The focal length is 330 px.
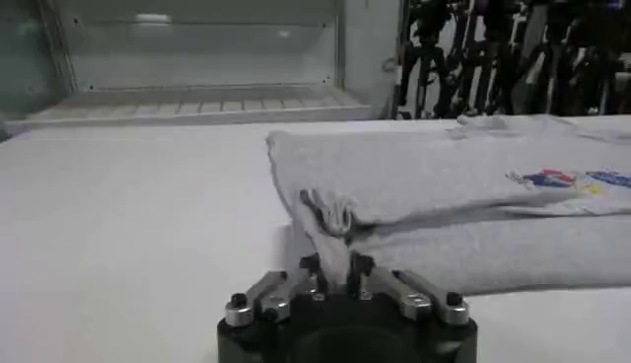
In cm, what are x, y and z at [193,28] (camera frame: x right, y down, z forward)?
(-41.3, -53.0, 108.9)

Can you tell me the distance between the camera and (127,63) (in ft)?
3.558

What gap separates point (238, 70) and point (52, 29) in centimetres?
55.9

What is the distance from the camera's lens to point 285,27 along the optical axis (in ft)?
3.788

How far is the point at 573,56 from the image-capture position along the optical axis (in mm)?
1190

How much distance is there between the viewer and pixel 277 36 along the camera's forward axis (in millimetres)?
1162

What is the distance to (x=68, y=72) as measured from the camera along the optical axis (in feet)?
3.380

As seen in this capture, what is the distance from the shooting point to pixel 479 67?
113.6cm

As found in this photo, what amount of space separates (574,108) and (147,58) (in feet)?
5.075

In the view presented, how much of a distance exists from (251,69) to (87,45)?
0.523 meters

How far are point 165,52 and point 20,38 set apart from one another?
372 mm

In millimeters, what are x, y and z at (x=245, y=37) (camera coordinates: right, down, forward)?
(-251, -519, 1140)

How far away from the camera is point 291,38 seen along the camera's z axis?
46.36 inches

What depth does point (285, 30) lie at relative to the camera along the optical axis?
116.0cm

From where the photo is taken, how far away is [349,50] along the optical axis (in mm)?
1109

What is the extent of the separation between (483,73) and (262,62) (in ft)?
2.606

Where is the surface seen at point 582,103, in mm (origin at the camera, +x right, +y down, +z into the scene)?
(992, -308, 1204)

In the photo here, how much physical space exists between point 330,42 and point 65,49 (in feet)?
2.865
